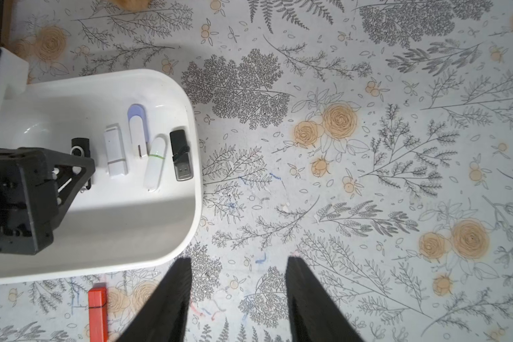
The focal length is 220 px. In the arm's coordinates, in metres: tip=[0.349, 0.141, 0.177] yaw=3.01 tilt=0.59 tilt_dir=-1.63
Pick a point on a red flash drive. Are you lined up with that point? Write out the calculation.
Red flash drive: at (98, 313)
Where the gripper would land: (247, 208)
Gap right in the image ≈ -0.165 m
Gap up in the image ≈ -0.109 m
Image right, in the arm's axes = (cos(yaw), sin(yaw)) = (cos(3.01), sin(3.01)) = (-0.991, 0.131)
Image up, in the arm's axes = (-sin(yaw), cos(yaw)) = (-0.131, -0.991)
Move = gap right · image right + gap up · image up = -0.165 · (-0.991, 0.131) + (-0.109) · (-0.131, -0.991) = (0.178, 0.086) m
New position = tip + move = (0.349, 0.141) + (0.178, 0.086) = (0.527, 0.227) m
Distance to move = √(0.178² + 0.086²) = 0.198 m
Lined up (within 0.02 m)? 0.198 ≥ 0.02, so no
